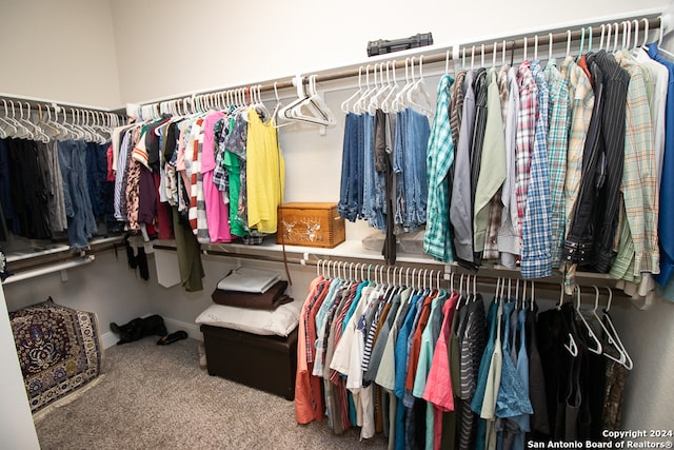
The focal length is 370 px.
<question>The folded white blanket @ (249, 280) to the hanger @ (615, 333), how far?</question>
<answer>1.85 m</answer>
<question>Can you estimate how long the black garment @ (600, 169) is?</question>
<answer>0.69 m</answer>
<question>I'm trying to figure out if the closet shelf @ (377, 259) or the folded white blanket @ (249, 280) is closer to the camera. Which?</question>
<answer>the closet shelf</answer>
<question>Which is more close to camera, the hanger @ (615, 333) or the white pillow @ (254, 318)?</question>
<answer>the hanger</answer>
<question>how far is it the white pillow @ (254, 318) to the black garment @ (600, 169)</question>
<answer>1.79 m</answer>
